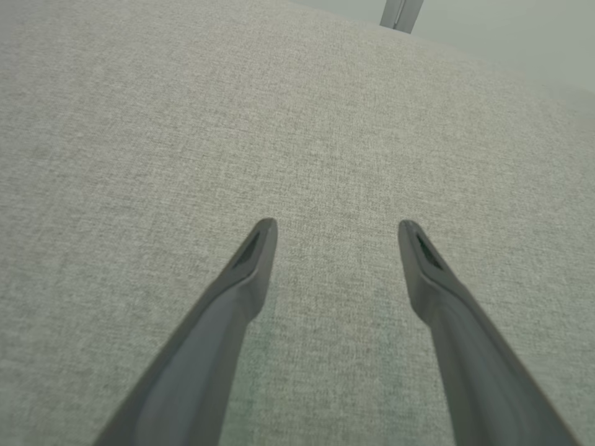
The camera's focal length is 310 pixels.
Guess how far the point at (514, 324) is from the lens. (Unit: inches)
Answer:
Estimated at 5.2 in.
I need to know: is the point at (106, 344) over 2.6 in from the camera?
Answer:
yep
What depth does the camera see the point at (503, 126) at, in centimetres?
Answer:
22.2 cm from the camera.
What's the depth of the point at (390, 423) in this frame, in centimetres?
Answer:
Somewhere near 11.1 cm.
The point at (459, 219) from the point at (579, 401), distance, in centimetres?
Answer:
Around 9.8 cm, point to point.
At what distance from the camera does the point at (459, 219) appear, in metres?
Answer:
Its depth is about 0.160 m.
